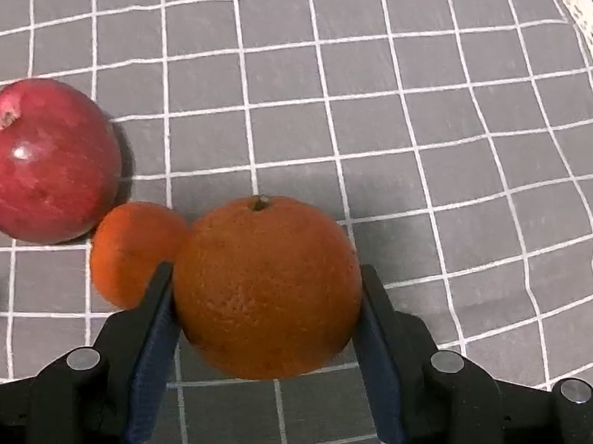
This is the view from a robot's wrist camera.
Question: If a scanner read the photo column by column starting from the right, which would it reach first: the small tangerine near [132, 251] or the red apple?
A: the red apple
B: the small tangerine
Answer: B: the small tangerine

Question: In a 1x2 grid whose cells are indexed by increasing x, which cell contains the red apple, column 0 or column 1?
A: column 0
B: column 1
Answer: A: column 0

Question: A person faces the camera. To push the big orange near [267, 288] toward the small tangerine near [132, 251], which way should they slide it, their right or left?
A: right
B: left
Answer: A: right

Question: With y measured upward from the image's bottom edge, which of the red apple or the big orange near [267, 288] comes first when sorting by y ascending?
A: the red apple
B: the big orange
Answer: B: the big orange

